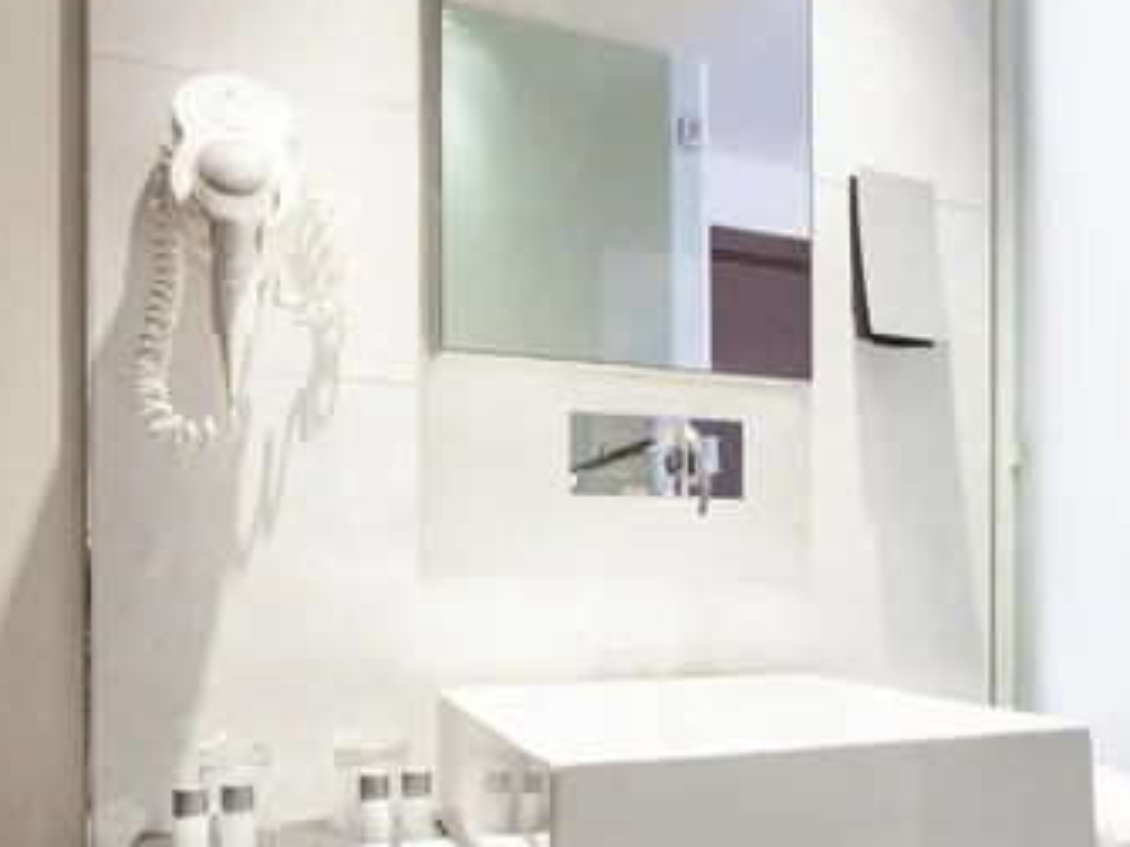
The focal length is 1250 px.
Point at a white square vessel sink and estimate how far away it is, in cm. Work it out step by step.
Pixel: (757, 811)
Edge pixels: (446, 811), (1087, 811)
Size in the image = 1087 - 446 = 641 px
Real size ≈ 50.5 cm
Distance = focal length * real size / size in the image = 1250 * 50.5 / 641 = 98.5 cm
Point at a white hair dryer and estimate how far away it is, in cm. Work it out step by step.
Pixel: (231, 234)
Edge pixels: (197, 443), (247, 79)
Size in the image = sqrt((247 - 197)^2 + (443 - 79)^2) = 367 px
Real size ≈ 34.0 cm
Distance = focal length * real size / size in the image = 1250 * 34.0 / 367 = 115.8 cm
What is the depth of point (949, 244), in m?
1.663
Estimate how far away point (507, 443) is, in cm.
139.4
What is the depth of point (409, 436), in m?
1.343
